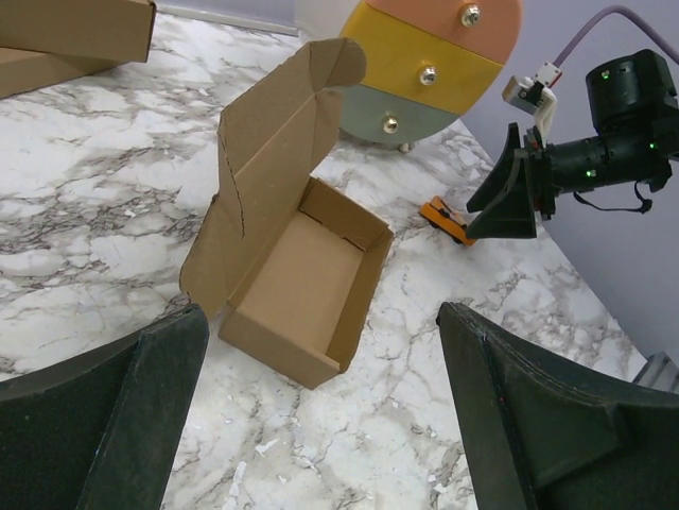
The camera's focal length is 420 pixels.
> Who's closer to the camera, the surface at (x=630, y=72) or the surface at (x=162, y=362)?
The surface at (x=162, y=362).
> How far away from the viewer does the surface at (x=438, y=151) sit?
~69.1cm.
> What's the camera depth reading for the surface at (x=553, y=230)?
~75.7cm.
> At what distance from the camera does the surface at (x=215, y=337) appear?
~33.4cm.
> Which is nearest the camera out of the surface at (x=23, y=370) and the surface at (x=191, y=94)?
The surface at (x=23, y=370).
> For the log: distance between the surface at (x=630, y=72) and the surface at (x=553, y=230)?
~37.7cm.
